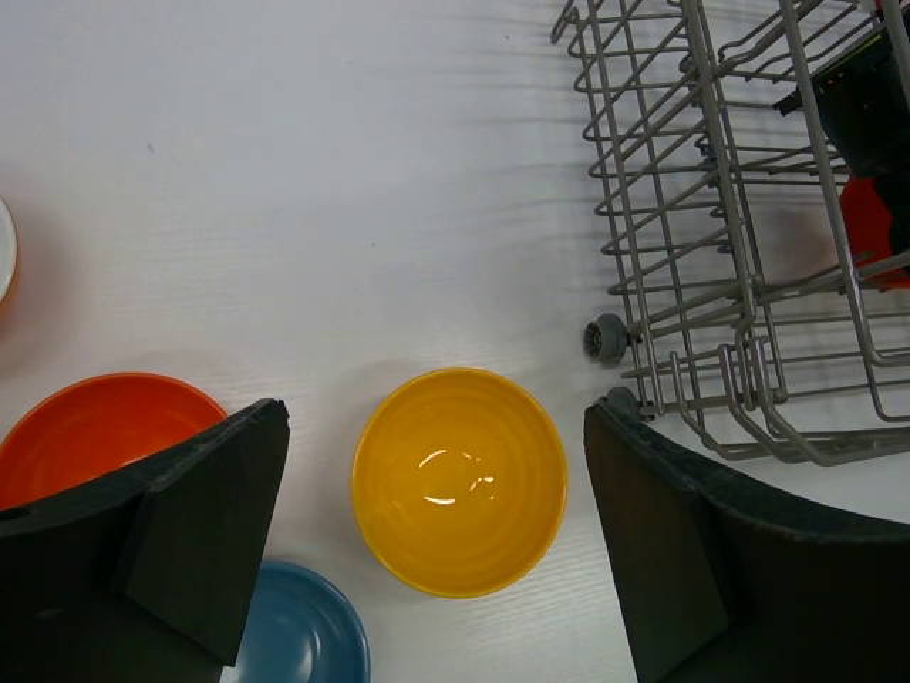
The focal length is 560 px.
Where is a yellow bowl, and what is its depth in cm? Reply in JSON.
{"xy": [459, 475], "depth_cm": 33.6}
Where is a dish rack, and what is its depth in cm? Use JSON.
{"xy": [822, 356], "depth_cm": 44.0}
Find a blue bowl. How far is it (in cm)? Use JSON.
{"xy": [304, 636], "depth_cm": 30.6}
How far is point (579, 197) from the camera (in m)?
0.425
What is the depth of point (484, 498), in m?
0.336
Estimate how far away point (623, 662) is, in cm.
35.8
